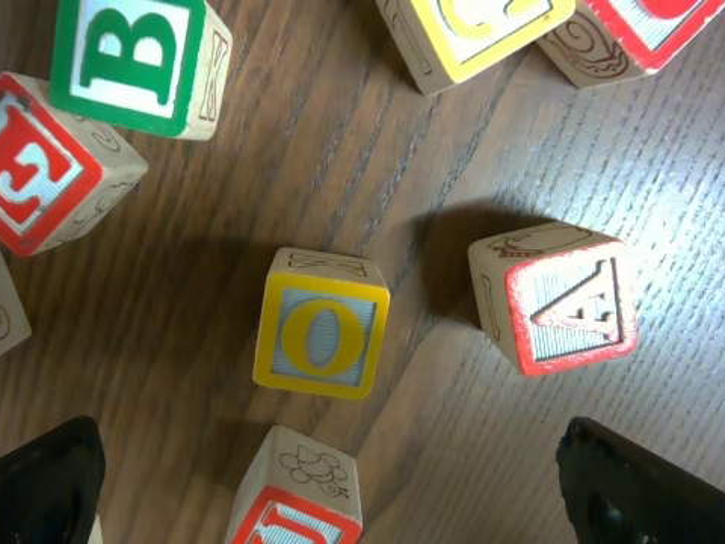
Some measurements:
In the camera picture, the vertical way to aim at the block at pixel x=35, y=165 is up.
The distance from the fingertips to the yellow cube at pixel x=458, y=35 is 8.8 cm.
Looking down the gripper's axis, the fingertips are behind the block at pixel x=35, y=165 by 3.6 cm.
